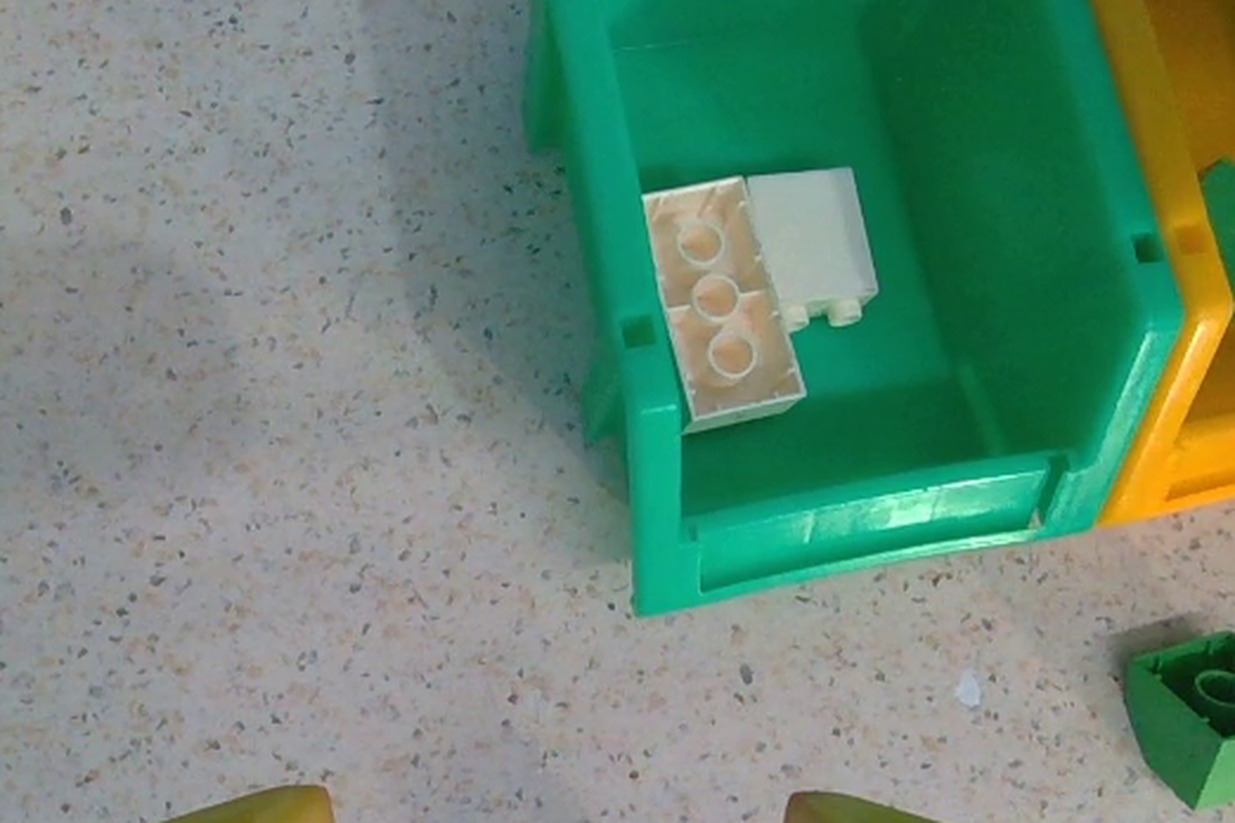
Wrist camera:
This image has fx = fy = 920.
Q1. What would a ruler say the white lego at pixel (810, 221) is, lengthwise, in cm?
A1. 4.2

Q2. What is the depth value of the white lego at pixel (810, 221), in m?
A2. 0.256

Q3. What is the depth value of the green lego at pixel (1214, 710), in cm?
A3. 23.7

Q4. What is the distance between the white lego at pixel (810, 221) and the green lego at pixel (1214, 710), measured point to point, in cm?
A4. 16.7

